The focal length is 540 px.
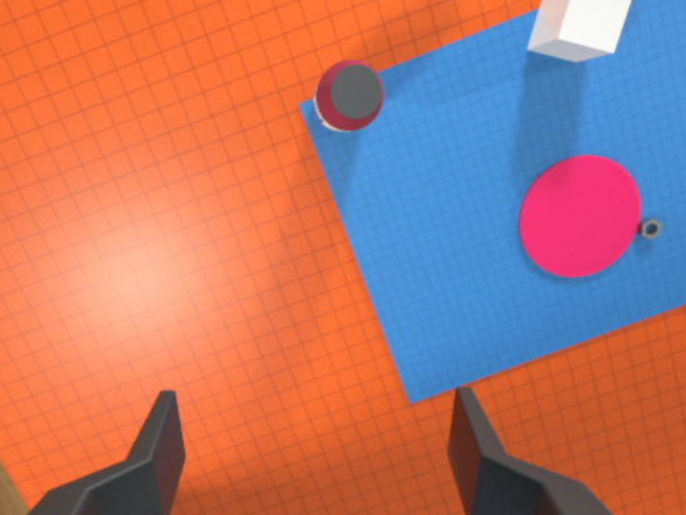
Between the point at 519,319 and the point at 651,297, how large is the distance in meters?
0.120

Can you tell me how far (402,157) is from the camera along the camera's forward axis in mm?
452

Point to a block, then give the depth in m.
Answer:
(580, 21), 0.390 m

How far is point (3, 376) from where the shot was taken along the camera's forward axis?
466mm

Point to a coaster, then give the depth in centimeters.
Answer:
[579,215], 47.2 centimeters

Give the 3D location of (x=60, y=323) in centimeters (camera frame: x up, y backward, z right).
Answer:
(-5.8, -46.0, -24.6)

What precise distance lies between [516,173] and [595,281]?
4.86 inches

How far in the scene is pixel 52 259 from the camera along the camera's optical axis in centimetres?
44.8

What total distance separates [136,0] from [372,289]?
0.956 ft

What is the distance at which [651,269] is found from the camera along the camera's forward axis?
493mm

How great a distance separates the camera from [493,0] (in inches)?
17.14

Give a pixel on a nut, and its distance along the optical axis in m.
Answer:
(652, 230), 0.482 m

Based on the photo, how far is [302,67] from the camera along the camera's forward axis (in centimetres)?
43.3

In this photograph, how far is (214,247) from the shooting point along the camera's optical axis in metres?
0.458

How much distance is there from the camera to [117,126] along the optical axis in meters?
0.430

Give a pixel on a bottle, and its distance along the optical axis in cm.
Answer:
(347, 96), 32.5 cm

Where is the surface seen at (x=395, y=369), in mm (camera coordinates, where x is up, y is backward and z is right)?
(-103, -497, 48)
